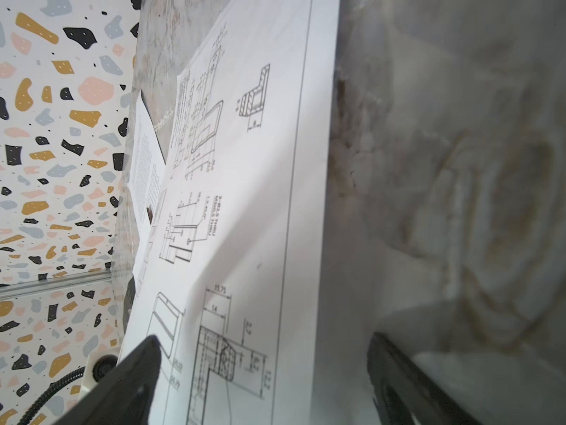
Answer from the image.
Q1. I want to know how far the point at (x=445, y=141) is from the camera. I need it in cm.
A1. 8.0 centimeters.

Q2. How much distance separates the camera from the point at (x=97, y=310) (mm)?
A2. 818 millimeters.

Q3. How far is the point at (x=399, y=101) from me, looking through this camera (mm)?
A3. 89 millimeters.

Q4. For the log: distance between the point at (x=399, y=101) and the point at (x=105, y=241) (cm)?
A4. 95.6 centimeters.

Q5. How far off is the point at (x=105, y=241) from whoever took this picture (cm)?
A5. 77.4 centimeters.

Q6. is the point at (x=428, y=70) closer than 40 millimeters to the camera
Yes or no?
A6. No.

